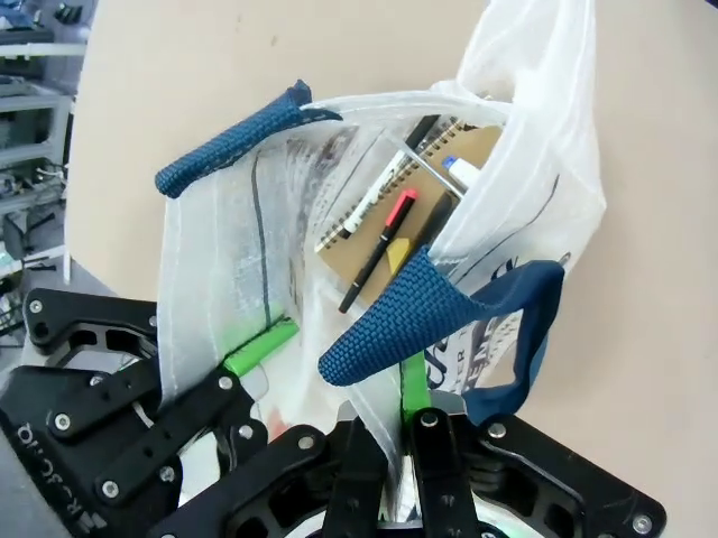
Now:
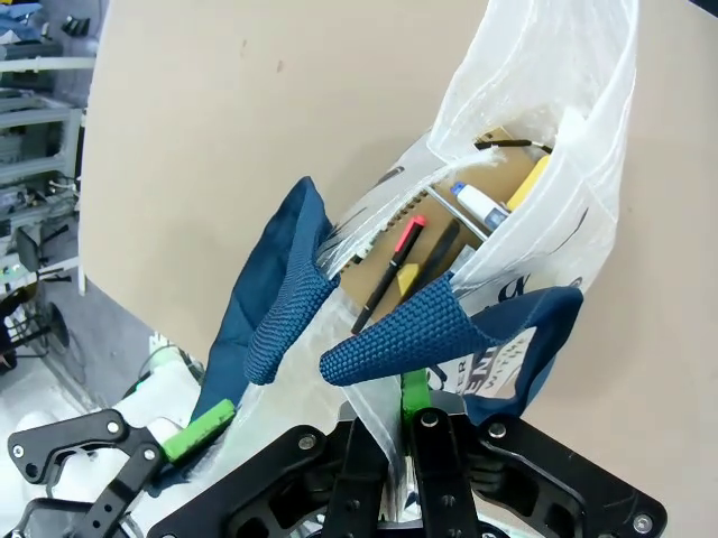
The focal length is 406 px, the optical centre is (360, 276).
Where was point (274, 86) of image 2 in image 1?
[267, 62]
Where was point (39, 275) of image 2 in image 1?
[25, 263]
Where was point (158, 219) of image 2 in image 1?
[145, 196]
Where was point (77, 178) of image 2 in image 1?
[65, 166]
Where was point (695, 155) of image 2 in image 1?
[686, 136]
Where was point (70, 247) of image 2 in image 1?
[55, 235]
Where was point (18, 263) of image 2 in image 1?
[4, 252]
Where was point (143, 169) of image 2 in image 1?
[131, 147]
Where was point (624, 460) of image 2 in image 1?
[615, 445]
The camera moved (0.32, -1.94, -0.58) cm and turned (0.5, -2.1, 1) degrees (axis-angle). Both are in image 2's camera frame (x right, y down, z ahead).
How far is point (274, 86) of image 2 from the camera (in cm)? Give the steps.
In image 1: (267, 62)
Lens distortion: too large to triangulate
Depth ≈ 37.5 cm
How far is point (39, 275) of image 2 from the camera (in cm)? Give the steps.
In image 1: (25, 263)
Lens distortion: too large to triangulate
Depth ≈ 166.8 cm
